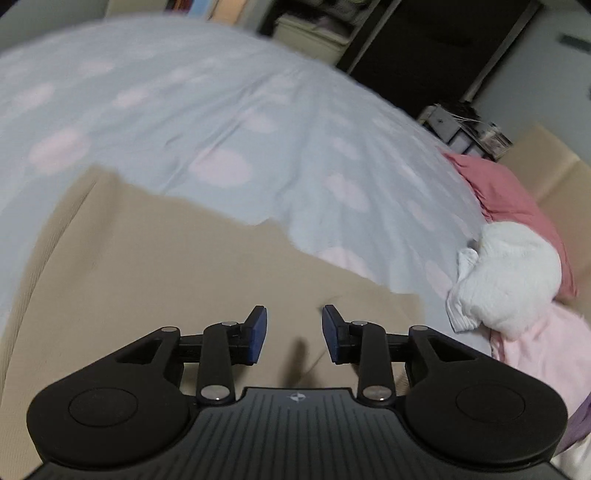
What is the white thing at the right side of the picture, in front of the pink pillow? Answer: It is a bundled-up piece of soft white cloth.
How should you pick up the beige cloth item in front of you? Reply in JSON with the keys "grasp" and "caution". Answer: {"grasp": "pinch a fold or edge of the fabric between the fingers and lift slowly", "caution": "avoid catching the sheet underneath along with it"}
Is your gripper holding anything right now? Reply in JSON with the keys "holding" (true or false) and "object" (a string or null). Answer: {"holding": false, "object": null}
Answer this for the image: the rose-pink pillow located at (513, 199) closer to the camera than the bed located at (185, 100)? Return a boolean. Answer: false
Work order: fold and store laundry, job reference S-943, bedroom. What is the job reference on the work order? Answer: The job reference is S-943.
Can you tell how far the beige garment located at (155, 259) is from the camera, in m? A rough figure will do. Reply in plain English. Answer: Maybe 0.16 metres.
